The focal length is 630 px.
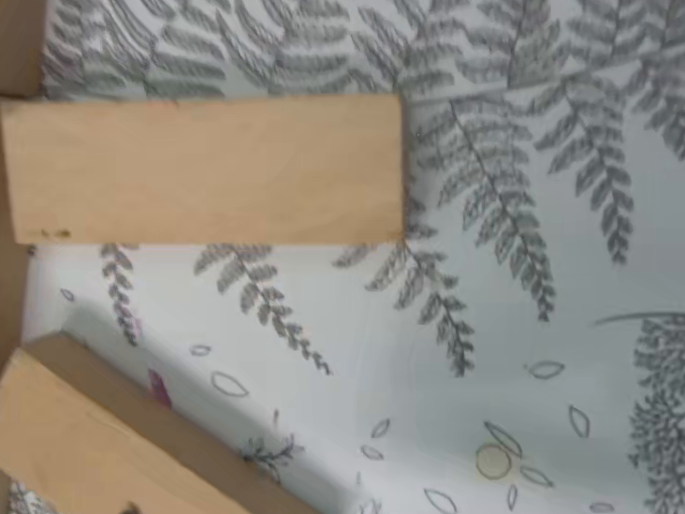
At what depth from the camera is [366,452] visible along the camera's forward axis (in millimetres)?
135

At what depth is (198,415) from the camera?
0.463 ft

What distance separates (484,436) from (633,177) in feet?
0.188

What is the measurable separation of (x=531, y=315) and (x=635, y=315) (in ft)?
0.068

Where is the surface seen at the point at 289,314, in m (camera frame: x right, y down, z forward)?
(-0.010, 0.012, 0.135)

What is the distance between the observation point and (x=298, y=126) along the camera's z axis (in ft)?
0.377

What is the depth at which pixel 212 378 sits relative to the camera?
0.140m

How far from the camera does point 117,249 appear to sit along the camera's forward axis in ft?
0.460

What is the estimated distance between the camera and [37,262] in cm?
14.4

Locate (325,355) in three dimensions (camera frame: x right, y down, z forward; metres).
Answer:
(-0.003, 0.020, 0.134)

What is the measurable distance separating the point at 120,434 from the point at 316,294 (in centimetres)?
4.7

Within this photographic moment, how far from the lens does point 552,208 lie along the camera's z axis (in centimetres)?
12.2

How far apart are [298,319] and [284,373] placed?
0.012 m

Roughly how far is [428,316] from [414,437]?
0.025 m

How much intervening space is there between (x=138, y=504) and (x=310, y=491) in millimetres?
36

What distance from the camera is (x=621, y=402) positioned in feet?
0.404

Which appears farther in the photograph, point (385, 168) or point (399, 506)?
point (399, 506)

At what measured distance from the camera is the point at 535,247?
4.86 inches

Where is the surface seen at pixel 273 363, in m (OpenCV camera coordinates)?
(-0.014, 0.022, 0.137)

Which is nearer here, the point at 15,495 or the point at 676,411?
the point at 676,411
